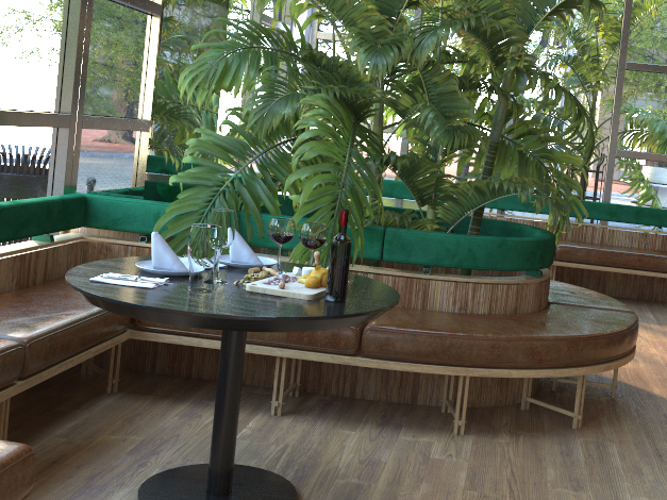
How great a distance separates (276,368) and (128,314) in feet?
4.94

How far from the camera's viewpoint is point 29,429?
3.98 meters

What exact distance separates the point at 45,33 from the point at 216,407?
7.38ft

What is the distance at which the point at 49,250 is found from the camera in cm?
458

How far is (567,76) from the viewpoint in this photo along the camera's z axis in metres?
8.49

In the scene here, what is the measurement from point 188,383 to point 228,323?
6.70ft

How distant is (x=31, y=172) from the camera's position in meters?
4.72

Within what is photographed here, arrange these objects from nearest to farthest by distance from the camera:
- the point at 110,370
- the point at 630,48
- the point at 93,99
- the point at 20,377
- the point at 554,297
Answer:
the point at 20,377 < the point at 110,370 < the point at 93,99 < the point at 554,297 < the point at 630,48

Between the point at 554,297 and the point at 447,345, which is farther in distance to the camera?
the point at 554,297

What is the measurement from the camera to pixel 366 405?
4586mm

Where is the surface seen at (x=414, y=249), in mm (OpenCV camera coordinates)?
(390, -2, 4561)

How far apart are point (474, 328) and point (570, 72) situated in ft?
16.2

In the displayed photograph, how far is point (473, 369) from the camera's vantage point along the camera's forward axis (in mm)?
4137

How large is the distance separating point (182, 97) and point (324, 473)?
2075mm

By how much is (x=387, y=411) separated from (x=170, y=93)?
2011mm

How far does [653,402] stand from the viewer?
4992 mm

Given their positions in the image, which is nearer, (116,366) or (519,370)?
(519,370)

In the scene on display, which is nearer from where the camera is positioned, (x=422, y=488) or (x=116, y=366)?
(x=422, y=488)

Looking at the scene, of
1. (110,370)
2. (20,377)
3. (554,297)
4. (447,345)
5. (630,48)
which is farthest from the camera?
(630,48)

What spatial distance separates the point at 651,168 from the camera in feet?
27.6

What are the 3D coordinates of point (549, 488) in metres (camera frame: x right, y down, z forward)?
(0.84, 0.92, 3.67)

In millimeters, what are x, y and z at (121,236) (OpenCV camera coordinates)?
(-1055, -75, 4963)

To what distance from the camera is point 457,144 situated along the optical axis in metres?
4.48
